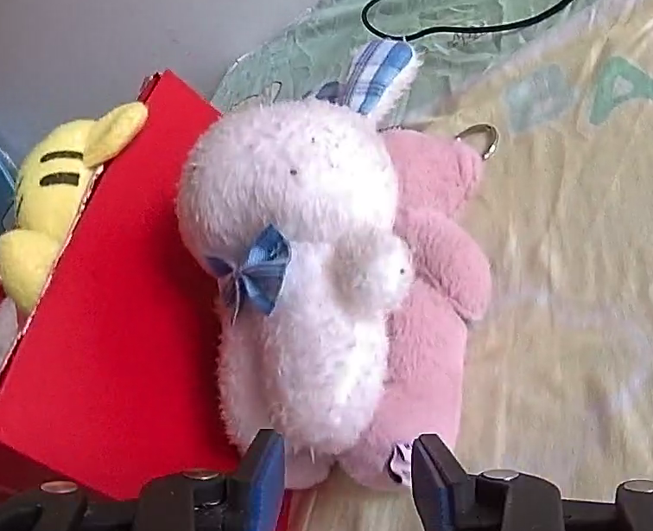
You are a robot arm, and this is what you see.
Of pixel (313, 141) and pixel (337, 513), the camera is closer to pixel (313, 141).
From pixel (377, 478) to pixel (267, 456) it is 9 cm.
Seen from the camera, pixel (181, 206) lies at a depth of 21 cm.
In this image, pixel (114, 254) is behind pixel (377, 478) by roughly 4 cm.
The distance between the lens and pixel (267, 456) is 12 cm.
The distance between the lens and pixel (335, 528) is 22 cm.
